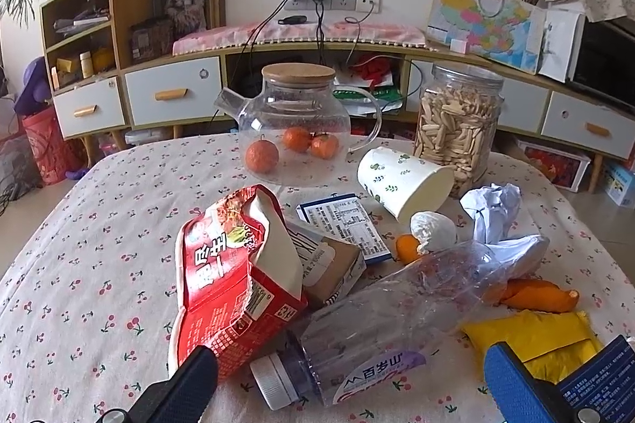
Operator: Which one is more in the foreground, the torn red snack bag near (239,271) or the blue box near (625,186)?
Robot: torn red snack bag
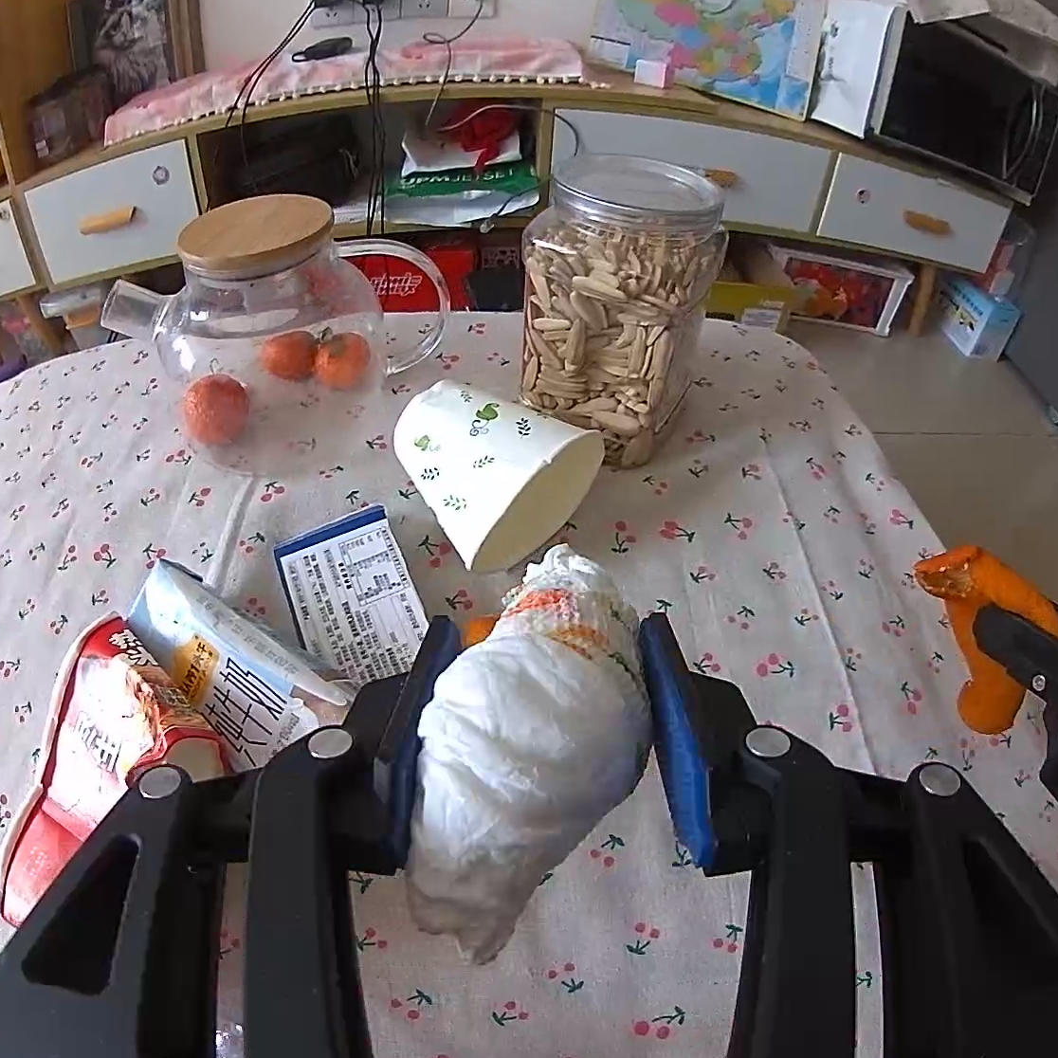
Operator: Which one is more in the foreground, the paper cup near (501,472) or the white tissue near (538,724)?
Robot: white tissue
